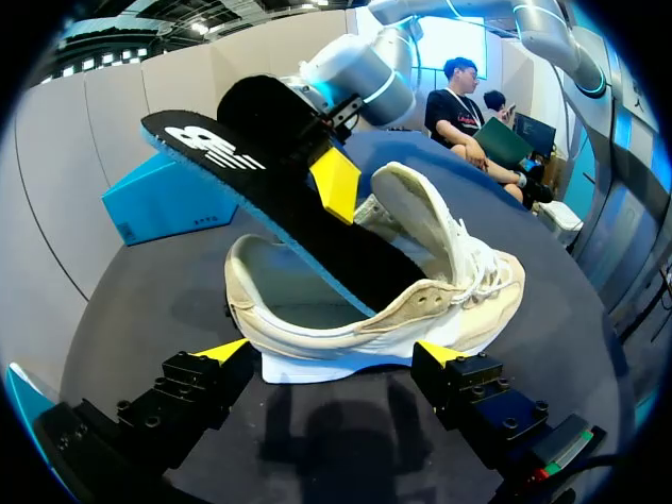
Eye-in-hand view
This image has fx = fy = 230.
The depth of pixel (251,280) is 13.5 centimeters.
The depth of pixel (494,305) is 15.4 centimeters.
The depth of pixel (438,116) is 104.7 centimeters.
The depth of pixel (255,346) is 14.6 centimeters.
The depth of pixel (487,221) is 34.2 centimeters.
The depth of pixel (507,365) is 15.9 centimeters.
